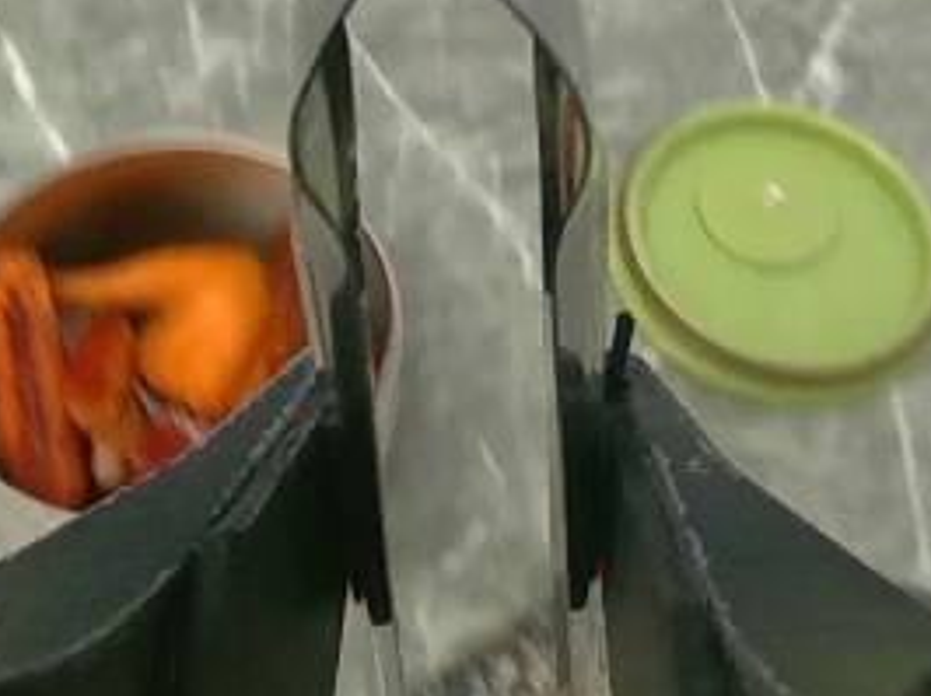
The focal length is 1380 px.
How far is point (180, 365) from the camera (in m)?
0.36
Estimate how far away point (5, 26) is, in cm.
47.0
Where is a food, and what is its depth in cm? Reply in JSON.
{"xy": [176, 330], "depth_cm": 37.0}
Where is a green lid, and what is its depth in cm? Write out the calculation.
Pixel: (775, 243)
Endpoints: (629, 178), (926, 327)
Size in pixels = √((926 − 629)² + (327 − 178)²) = 332 px
Actual size ≈ 10.5 cm
Depth = focal length × actual size / size in pixels = 1380 × 10.5 / 332 = 43.6 cm
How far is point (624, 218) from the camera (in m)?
0.44
